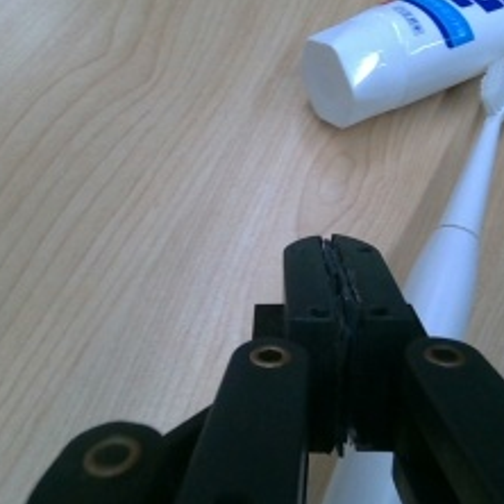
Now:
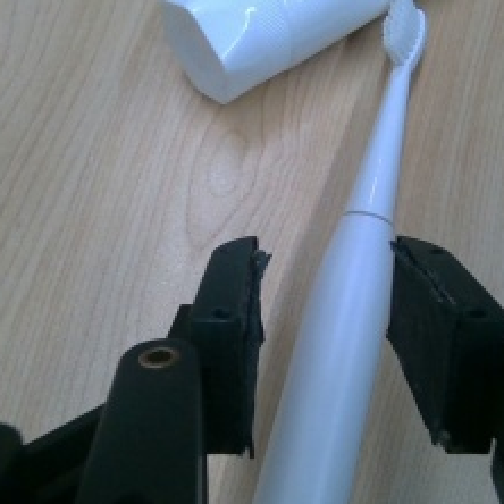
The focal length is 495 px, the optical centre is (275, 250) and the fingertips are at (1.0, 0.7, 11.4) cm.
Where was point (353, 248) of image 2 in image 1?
[445, 255]
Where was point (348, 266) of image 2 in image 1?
[442, 265]
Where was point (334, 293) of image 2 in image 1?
[429, 284]
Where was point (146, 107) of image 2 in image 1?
[272, 125]
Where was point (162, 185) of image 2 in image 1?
[279, 188]
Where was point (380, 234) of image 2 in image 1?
[469, 246]
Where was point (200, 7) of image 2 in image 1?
[343, 47]
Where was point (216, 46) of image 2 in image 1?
[350, 78]
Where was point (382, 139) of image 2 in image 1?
[474, 171]
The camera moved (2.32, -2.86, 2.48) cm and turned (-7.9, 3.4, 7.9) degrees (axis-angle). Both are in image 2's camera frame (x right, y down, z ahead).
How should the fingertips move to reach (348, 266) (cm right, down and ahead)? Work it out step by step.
In image 1: (442, 265)
Lens distortion: small
Without the rotation = (442, 265) rotated by (7.9, -3.4, -7.9) degrees = (407, 176)
Shift in y = 176 - 266 = -90 px
Pixels from centre = 176 - 250 = -74 px
Depth = (focal length * move down - pixels from centre * move ahead) / shift = (495 * (-2.86) - (-74) * 2.48) / (-90) = (-1415.7 - (-183.52)) / (-90) = -1232.18 / (-90) = 13.7 cm
Right of the camera = (x - centre x) * depth / focal length = (348 - 275) * 13.7 / 495 = 2.0 cm
Down from the camera = (y - centre y) * depth / focal length = (266 - 250) * 13.7 / 495 = 0.4 cm
From the fingertips = (right, down, depth) - fingertips = (2.0, 0.4, 13.7) - (1.0, 0.7, 11.4) = (1.0, -0.3, 2.3) cm
Would the fingertips close on that exact spot? no
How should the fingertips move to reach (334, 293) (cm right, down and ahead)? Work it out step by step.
In image 1: (429, 284)
Lens distortion: small
Without the rotation = (429, 284) rotated by (7.9, -3.4, -7.9) degrees = (396, 197)
Shift in y = 197 - 293 = -96 px
Pixels from centre = 197 - 250 = -53 px
Depth = (focal length * move down - pixels from centre * move ahead) / shift = (495 * (-2.86) - (-53) * 2.48) / (-96) = (-1415.7 - (-131.44)) / (-96) = -1284.26 / (-96) = 13.4 cm
Right of the camera = (x - centre x) * depth / focal length = (334 - 275) * 13.4 / 495 = 1.6 cm
Down from the camera = (y - centre y) * depth / focal length = (293 - 250) * 13.4 / 495 = 1.2 cm
From the fingertips = (right, down, depth) - fingertips = (1.6, 1.2, 13.4) - (1.0, 0.7, 11.4) = (0.6, 0.5, 2.0) cm
Would the fingertips close on that exact spot? no
